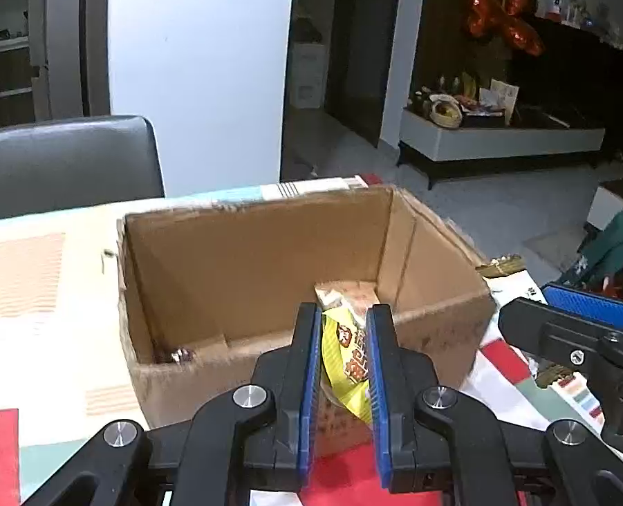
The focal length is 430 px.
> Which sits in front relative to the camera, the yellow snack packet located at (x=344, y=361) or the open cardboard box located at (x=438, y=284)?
the yellow snack packet
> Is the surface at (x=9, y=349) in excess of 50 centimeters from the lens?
no
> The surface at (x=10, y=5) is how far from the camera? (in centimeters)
approx. 230.2 centimeters
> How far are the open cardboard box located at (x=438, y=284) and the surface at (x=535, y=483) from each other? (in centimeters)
approx. 27.1 centimeters
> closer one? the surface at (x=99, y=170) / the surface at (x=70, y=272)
the surface at (x=70, y=272)
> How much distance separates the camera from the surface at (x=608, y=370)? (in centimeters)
approx. 9.2 centimeters
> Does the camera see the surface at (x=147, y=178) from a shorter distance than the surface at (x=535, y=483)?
no
